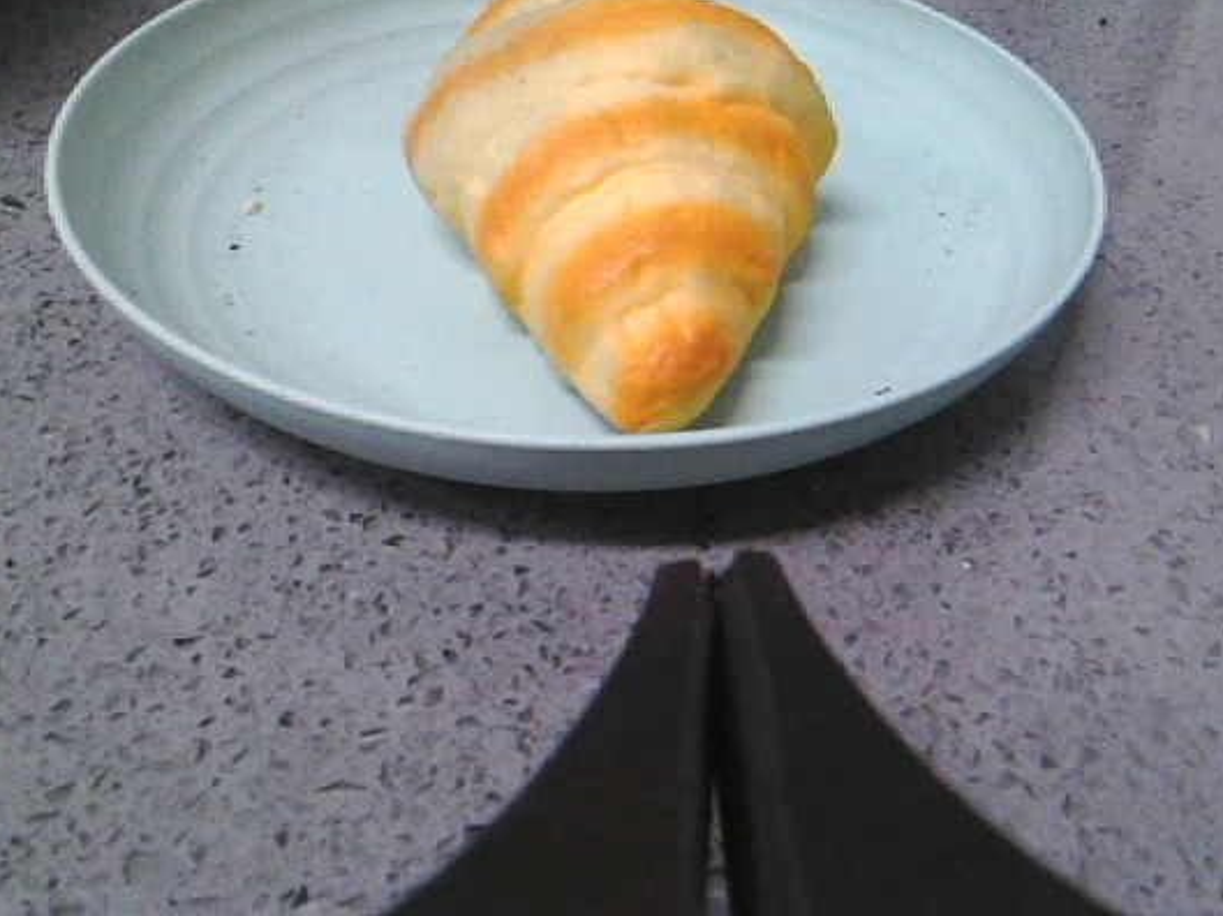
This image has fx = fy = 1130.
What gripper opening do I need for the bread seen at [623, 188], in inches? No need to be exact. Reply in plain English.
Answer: Approximately 3 inches.
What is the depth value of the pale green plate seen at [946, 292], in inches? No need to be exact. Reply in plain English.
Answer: About 9 inches from the camera.
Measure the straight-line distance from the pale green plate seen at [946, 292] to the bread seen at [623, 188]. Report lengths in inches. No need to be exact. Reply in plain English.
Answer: Around 3 inches, point to point.
